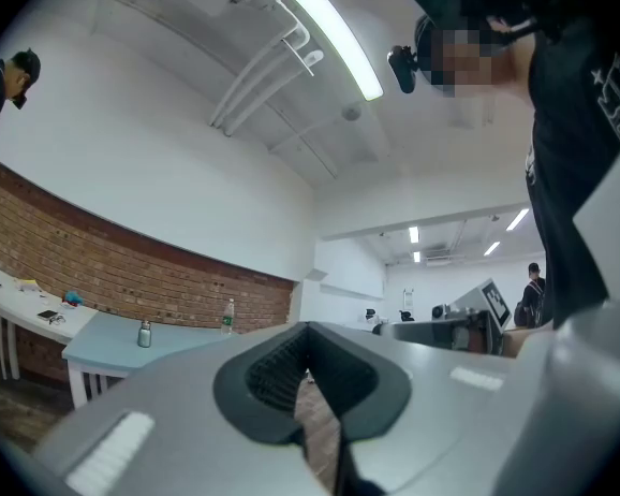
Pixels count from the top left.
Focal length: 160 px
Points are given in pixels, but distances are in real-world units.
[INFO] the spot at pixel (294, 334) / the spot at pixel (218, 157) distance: 191.4 centimetres
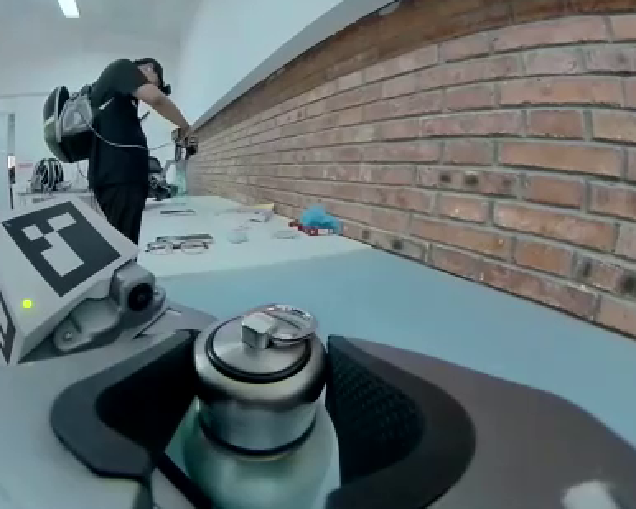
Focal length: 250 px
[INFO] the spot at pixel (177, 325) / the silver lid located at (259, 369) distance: 10.2 centimetres
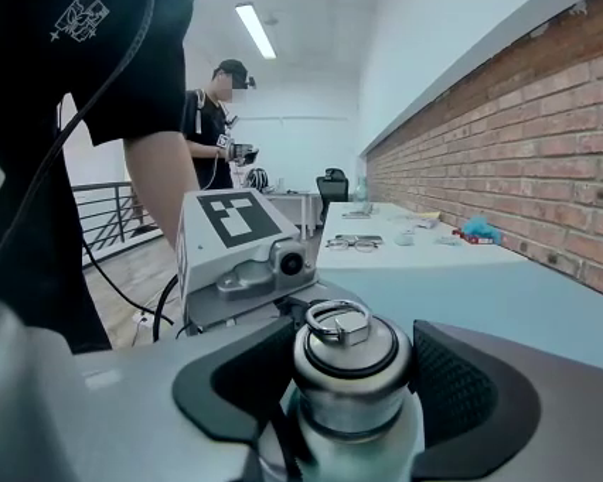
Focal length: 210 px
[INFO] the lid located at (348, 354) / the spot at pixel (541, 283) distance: 52.2 centimetres
